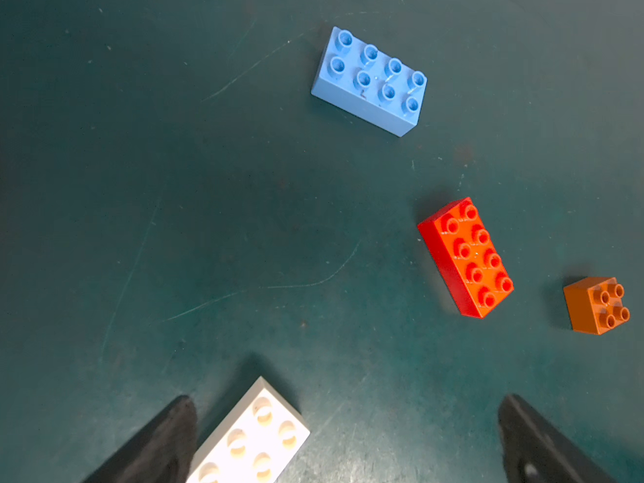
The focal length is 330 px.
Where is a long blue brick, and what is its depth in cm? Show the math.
Pixel: (366, 80)
Edge pixels: (321, 58), (421, 107)
Size in the image = sqrt((421 - 321)^2 + (107 - 58)^2) = 111 px
Real size ≈ 6.2 cm
Depth = focal length * real size / size in the image = 330 * 6.2 / 111 = 18.4 cm
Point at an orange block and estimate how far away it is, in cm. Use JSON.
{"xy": [597, 311], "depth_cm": 22.7}
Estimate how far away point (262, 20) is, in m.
0.19
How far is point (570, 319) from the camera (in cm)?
24.5
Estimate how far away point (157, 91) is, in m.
0.16
